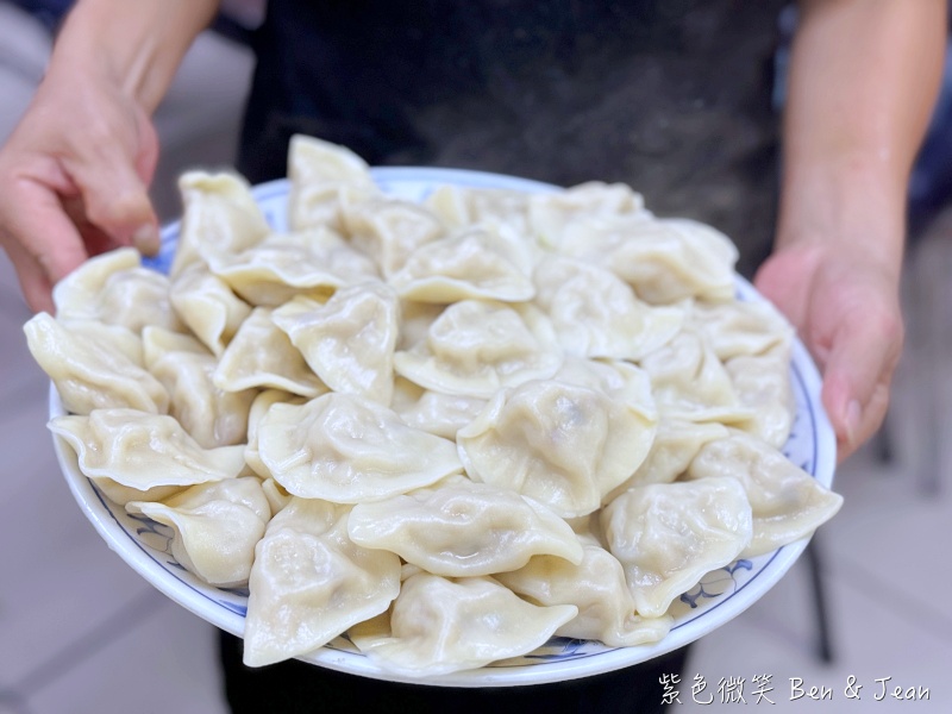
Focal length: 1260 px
the blue and white porcelain plate at (550,656) z-depth - 48.8 cm
longest extent of the pile of dumplings - 37.3 cm
the blue and white porcelain plate at (550,656) real-world length - 29.5 cm
est. length of the steamed dumpling at (464,528) - 9.2 cm
